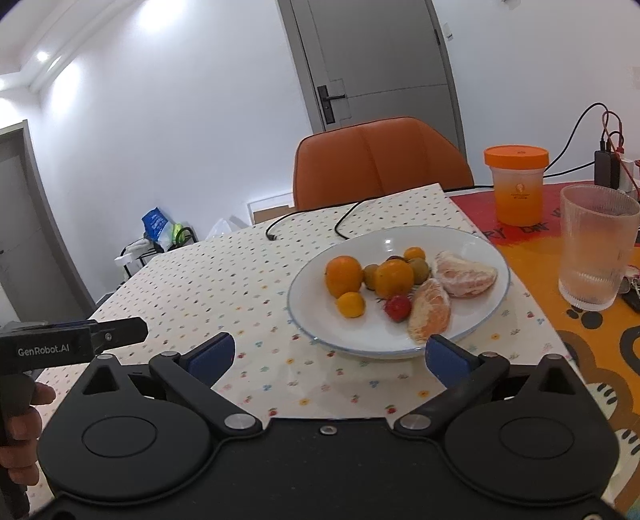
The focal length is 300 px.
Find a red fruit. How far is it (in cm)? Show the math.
Position in the image: (399, 306)
Endpoints: (388, 315), (410, 300)
Size in pixels = √((410 - 388)² + (315 - 300)²) = 27 px
True size ≈ 2.4 cm
Depth = focal length · true size / size in pixels = 300 · 2.4 / 27 = 26.7 cm
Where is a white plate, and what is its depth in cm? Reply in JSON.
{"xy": [372, 335], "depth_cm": 25.8}
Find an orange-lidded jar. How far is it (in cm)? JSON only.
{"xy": [519, 167], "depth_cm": 32.8}
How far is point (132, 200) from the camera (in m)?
1.928
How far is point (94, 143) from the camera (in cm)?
169.9
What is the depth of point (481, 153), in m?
1.411
